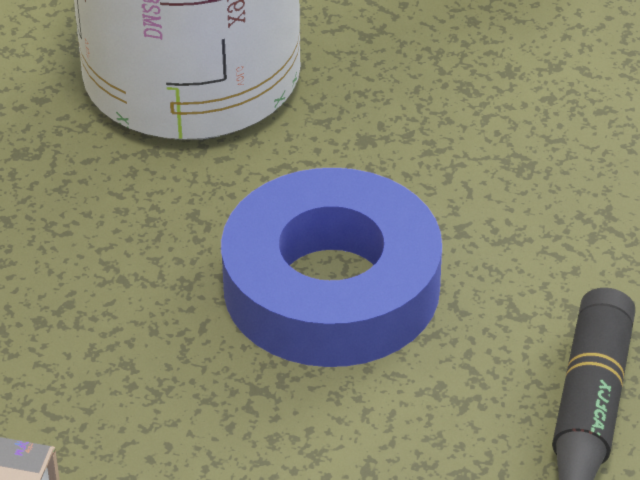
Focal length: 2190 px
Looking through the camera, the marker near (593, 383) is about 62.6 centimeters away.
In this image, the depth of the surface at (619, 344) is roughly 64.0 centimeters.
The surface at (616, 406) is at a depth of 62.7 centimeters.
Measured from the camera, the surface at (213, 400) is 64.5 centimeters away.
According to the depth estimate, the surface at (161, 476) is 62.4 centimeters from the camera.
